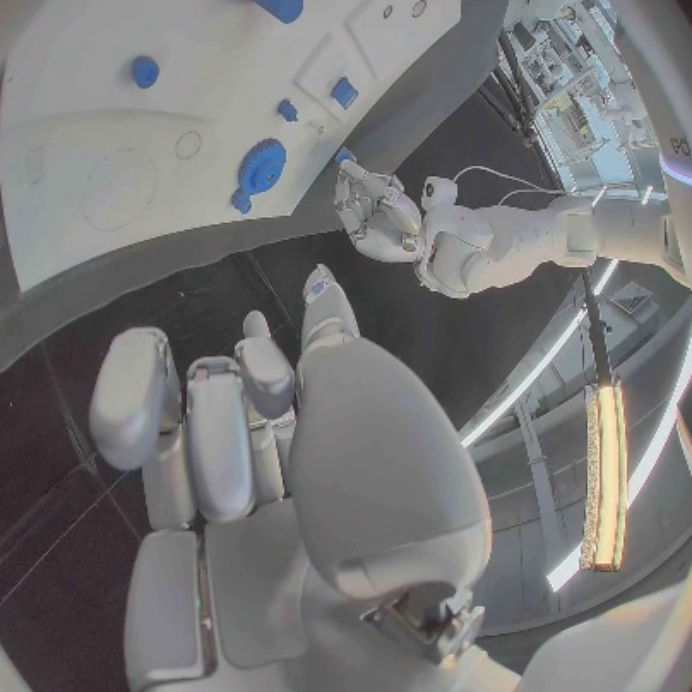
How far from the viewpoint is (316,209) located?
19.14 inches

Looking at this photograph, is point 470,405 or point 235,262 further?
point 470,405

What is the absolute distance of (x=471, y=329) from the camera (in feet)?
3.294

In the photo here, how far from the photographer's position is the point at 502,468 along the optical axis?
2271mm

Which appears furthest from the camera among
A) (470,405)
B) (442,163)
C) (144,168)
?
(470,405)

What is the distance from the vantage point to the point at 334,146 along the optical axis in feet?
1.047

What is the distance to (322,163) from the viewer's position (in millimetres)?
338

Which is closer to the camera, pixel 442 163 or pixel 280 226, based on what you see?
pixel 280 226

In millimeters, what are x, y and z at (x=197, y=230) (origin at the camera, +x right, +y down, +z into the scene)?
(-175, -114, 228)

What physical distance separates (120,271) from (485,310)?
1.183 metres

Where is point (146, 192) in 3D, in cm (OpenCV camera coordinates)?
(-16.4, -10.7, 13.1)

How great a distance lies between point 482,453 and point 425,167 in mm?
2886

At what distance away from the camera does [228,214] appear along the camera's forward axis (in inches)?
10.13

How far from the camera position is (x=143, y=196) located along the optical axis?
0.130 m

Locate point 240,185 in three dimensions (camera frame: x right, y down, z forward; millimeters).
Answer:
(-114, -145, 217)

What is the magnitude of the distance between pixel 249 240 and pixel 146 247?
200 mm

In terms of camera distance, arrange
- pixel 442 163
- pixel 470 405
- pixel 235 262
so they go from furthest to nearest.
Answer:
pixel 470 405, pixel 235 262, pixel 442 163

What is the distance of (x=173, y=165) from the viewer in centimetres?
13.7

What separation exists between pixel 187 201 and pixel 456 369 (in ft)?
3.857

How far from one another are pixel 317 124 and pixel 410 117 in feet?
0.949

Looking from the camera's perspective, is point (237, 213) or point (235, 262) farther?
point (235, 262)

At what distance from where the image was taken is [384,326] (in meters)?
1.071

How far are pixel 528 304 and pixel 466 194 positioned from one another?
591 mm
